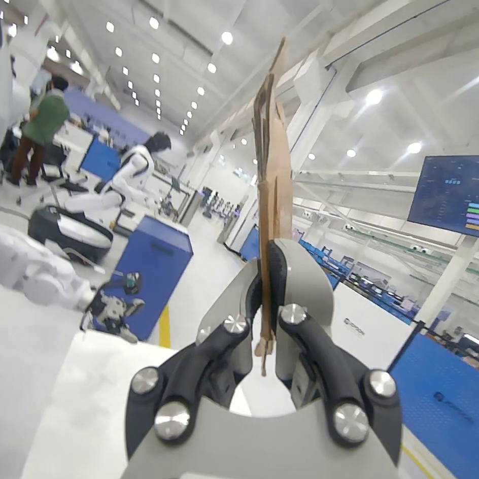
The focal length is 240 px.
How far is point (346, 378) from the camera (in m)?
0.068
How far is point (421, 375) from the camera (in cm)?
271.4
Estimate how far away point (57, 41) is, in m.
4.907
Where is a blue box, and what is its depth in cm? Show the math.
Location: (160, 251)
Opposite edges: (118, 263), (172, 291)
Size in the image = √((172 − 118)² + (291 − 263)²) = 61 px
Physical size ≈ 40.1 cm
Distance from the camera = focal length × physical size ÷ size in the image = 240 × 40.1 ÷ 61 = 157.8 cm
